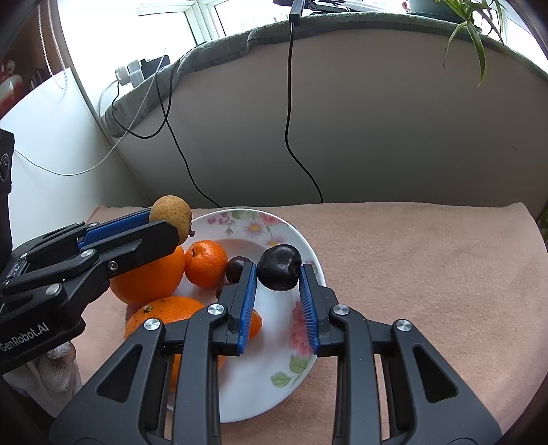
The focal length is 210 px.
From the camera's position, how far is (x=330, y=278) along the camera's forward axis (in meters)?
0.157

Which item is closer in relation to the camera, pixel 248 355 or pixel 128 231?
pixel 128 231

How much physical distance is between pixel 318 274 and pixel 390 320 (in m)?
0.067

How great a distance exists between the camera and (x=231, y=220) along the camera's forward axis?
19.1cm

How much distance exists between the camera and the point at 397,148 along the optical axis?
0.894 ft

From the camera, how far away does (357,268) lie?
0.156 m

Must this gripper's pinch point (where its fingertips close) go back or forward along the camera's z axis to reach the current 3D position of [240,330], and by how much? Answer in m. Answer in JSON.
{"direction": "back", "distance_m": 0.057}

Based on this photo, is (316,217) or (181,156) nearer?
(316,217)

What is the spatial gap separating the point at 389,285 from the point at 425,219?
0.258 feet

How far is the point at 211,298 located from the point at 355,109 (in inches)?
11.34

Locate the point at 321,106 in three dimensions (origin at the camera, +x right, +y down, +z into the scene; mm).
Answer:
(64, -153, 262)

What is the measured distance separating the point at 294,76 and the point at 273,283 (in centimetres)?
25.8

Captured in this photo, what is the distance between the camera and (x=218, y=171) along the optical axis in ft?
1.306

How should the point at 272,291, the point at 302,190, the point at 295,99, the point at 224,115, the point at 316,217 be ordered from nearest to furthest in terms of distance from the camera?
1. the point at 272,291
2. the point at 316,217
3. the point at 295,99
4. the point at 224,115
5. the point at 302,190

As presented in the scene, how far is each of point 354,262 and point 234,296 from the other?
0.354 feet

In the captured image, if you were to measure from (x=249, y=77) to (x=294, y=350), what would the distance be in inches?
12.39

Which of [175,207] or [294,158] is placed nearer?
[175,207]

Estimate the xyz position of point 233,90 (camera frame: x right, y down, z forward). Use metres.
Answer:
(-0.062, -0.187, 0.269)

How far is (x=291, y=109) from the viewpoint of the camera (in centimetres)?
27.5

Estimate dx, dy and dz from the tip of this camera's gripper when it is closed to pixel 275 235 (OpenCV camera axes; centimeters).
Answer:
(-0.1, -2.1, 3.7)

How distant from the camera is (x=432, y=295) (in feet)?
0.387

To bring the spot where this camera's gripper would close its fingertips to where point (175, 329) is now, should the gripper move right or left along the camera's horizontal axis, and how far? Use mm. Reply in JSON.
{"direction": "left", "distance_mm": 41}

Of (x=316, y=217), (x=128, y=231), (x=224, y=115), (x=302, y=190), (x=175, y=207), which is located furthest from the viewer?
(x=302, y=190)

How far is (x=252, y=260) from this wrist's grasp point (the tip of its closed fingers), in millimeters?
49

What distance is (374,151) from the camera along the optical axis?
0.290 metres

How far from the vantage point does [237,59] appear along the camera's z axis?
0.232 metres

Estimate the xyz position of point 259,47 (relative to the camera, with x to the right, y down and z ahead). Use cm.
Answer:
(-2.1, -22.6, 21.4)
